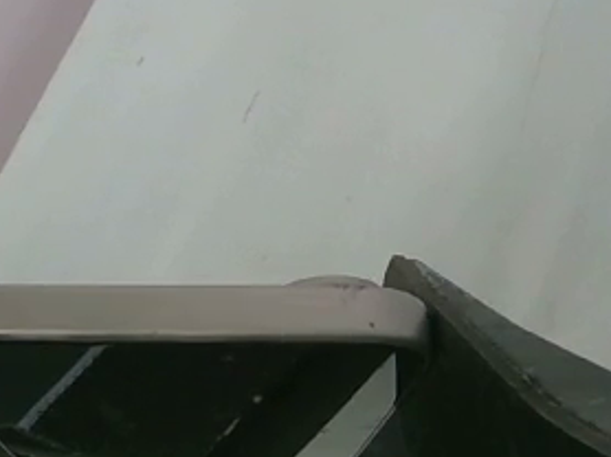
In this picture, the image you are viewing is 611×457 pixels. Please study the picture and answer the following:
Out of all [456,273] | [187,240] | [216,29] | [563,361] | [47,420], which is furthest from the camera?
[216,29]

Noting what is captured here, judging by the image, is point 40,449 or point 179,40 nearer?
point 40,449

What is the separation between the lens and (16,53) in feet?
2.631

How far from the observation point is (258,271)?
587mm

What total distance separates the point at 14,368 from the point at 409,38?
0.499 meters

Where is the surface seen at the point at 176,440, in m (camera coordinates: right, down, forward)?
(-0.025, 0.041, 0.166)

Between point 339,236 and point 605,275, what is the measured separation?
16.3 cm

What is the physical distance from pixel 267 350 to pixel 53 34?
765 mm

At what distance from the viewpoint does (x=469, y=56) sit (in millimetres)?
562

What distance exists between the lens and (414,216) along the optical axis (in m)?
0.542

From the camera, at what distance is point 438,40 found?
577 mm

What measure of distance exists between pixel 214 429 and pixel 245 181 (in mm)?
465

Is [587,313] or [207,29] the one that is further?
[207,29]

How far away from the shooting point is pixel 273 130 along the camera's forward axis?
2.045 feet

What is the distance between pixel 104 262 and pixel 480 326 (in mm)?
579

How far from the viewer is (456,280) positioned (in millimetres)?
514

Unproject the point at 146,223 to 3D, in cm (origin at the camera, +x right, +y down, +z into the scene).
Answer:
(-12.4, -0.4, 65.7)

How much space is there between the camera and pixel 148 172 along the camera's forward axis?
0.674 meters

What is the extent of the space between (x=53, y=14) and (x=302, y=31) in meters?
0.308

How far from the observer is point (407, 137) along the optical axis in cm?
56.4

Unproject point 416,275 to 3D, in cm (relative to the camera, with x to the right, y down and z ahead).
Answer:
(1.7, 0.7, 13.9)

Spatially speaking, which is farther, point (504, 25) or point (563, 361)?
point (504, 25)

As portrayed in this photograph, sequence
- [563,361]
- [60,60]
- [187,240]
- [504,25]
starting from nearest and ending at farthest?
[563,361], [504,25], [187,240], [60,60]
